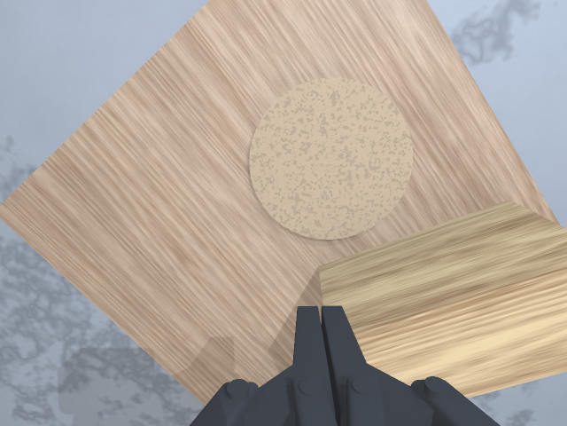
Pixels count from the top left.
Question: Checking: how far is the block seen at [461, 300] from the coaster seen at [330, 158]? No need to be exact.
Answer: 102 mm.

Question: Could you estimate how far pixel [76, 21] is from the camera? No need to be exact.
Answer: 194 mm.

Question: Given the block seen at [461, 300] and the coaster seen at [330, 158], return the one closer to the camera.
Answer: The block.

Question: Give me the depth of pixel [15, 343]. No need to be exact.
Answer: 267 mm.

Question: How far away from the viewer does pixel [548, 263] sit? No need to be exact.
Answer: 155 mm.

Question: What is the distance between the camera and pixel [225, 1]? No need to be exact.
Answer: 188 mm.

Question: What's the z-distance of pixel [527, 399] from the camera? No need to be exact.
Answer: 268 mm.

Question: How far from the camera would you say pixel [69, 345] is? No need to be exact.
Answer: 266 mm.

